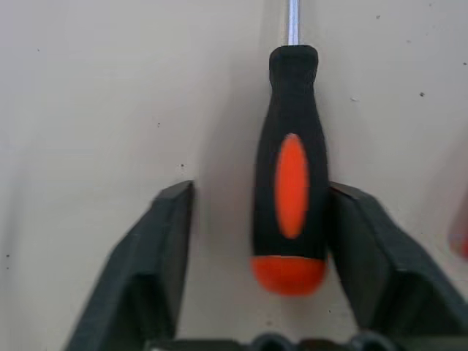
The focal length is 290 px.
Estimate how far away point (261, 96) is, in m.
0.106
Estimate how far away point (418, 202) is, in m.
0.095
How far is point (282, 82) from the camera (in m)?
0.101
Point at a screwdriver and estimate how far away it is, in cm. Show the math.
Pixel: (290, 190)
Opposite edges: (258, 146), (325, 148)
Span in the image = √((325 - 258)² + (148 - 146)²) = 67 px
True span ≈ 2.2 cm
Distance = focal length × true span / span in the image = 290 × 2.2 / 67 = 9.5 cm
